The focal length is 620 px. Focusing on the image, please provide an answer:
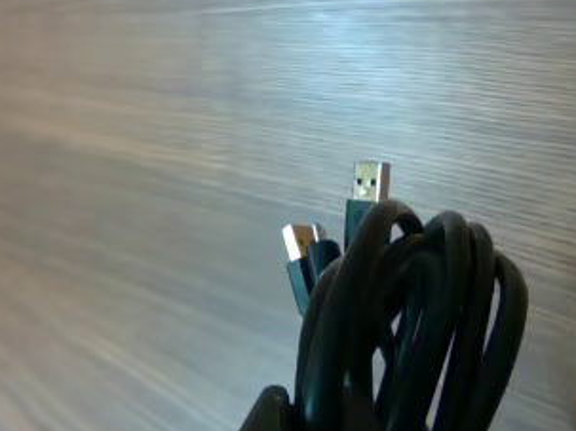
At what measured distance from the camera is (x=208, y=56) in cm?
37.6

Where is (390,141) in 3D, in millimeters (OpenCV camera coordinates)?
(50, -36, 298)

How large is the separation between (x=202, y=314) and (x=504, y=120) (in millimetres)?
221

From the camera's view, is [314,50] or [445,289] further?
[314,50]

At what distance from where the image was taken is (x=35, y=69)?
0.507 meters

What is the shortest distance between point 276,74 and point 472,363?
25.3cm

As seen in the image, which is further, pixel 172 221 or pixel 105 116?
pixel 105 116

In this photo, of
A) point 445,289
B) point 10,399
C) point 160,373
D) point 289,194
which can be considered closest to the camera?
point 445,289

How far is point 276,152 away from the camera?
34.5cm

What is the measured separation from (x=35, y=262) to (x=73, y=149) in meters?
0.111

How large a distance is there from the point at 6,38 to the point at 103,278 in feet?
0.783

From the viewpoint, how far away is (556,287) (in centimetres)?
25.1

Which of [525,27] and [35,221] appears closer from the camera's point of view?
[525,27]

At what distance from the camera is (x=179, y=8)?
39.1 cm

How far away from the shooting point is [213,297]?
384 millimetres

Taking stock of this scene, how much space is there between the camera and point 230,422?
38.1 centimetres

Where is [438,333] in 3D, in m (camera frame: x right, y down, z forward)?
(0.028, 0.022, 0.116)

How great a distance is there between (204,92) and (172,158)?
5.1cm

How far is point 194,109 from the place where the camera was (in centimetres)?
38.7

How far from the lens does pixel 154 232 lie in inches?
16.44

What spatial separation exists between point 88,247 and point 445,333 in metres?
0.395

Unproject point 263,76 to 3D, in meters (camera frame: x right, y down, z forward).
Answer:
(-0.013, -0.079, 0.349)

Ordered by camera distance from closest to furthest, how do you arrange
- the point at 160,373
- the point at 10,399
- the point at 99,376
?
the point at 160,373
the point at 99,376
the point at 10,399
